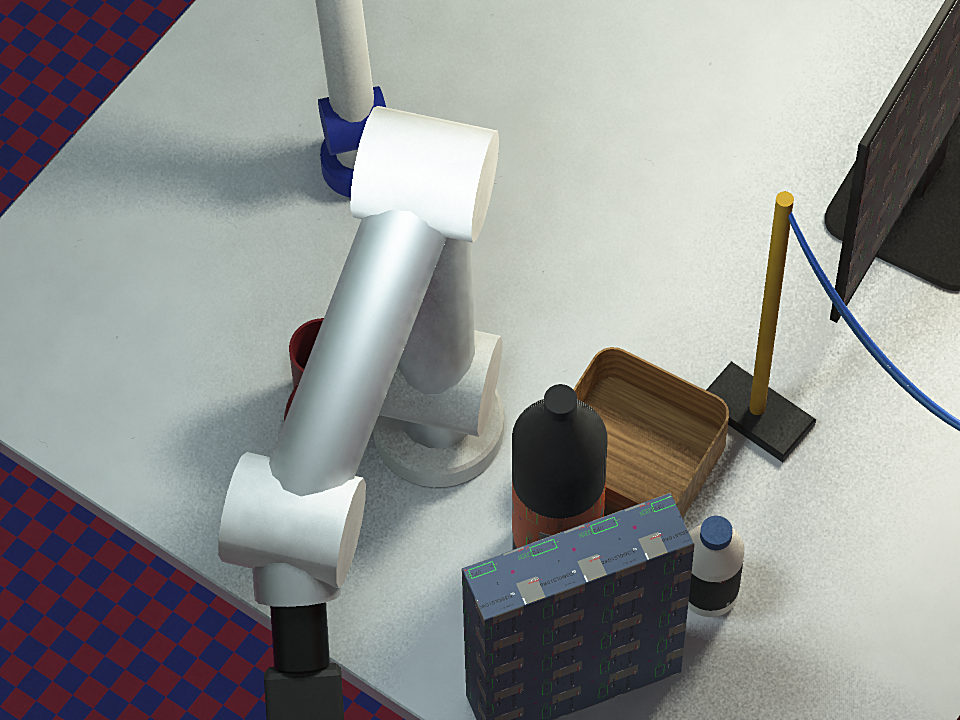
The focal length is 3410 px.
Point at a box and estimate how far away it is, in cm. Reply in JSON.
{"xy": [578, 615], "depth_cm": 304.8}
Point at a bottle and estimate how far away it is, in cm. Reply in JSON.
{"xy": [557, 466], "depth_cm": 309.5}
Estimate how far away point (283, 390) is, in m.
3.415
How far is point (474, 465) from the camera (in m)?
3.340
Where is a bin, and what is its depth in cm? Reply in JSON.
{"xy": [652, 429], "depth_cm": 338.6}
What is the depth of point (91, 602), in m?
4.115
